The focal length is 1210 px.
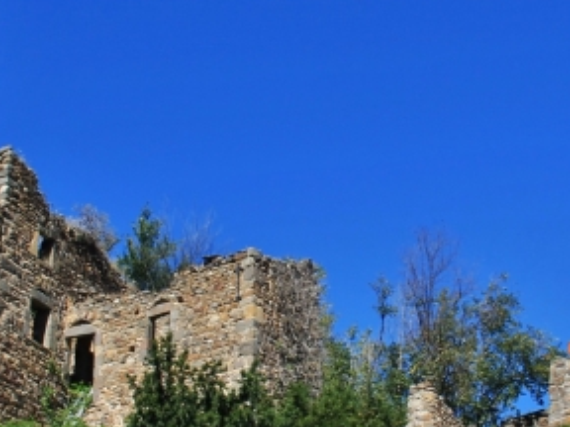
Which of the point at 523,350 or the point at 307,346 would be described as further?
the point at 523,350

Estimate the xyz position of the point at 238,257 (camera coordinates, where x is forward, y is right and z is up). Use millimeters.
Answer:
(22501, -853, -830)

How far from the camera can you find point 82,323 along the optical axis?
79.8 ft

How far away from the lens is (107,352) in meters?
23.5

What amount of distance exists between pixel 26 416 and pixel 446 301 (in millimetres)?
13233

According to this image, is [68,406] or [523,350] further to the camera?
[523,350]

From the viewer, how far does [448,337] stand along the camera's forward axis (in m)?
30.7

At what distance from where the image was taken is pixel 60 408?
23.3 metres

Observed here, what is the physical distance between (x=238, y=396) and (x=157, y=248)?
20.2 metres

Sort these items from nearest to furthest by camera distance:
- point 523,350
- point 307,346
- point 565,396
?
point 565,396 → point 307,346 → point 523,350

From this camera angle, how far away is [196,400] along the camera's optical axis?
15417 millimetres

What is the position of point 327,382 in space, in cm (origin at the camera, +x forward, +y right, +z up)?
(2217, 78, -311)

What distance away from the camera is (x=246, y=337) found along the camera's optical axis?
21.6 m

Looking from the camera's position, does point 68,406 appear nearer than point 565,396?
No

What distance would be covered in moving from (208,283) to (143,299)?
1.63 meters

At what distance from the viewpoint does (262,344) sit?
71.4ft

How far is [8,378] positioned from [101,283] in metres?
4.45

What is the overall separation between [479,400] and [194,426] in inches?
602

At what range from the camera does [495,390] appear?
29448 mm

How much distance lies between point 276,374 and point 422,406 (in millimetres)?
2826

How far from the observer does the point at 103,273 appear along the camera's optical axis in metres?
26.4

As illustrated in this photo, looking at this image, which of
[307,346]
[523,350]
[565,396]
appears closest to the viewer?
[565,396]

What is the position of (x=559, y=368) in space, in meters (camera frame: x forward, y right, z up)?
(19.74, 4.52, -2.56)
